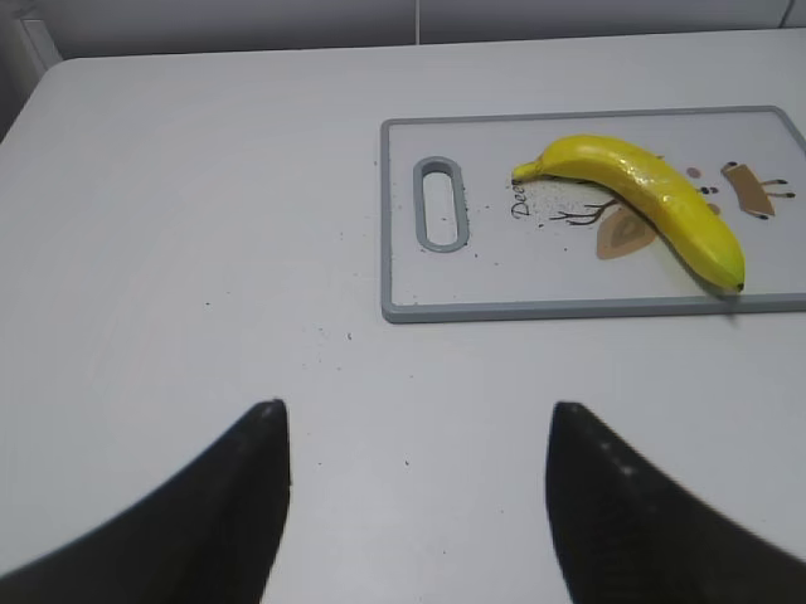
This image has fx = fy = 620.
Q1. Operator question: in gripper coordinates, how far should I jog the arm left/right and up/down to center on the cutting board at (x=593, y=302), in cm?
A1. 12.5 right; 9.2 down

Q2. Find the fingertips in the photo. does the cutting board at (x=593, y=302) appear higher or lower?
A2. higher

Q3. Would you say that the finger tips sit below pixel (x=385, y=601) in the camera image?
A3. no

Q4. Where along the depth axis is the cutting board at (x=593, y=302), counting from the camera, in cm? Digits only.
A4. 42.2

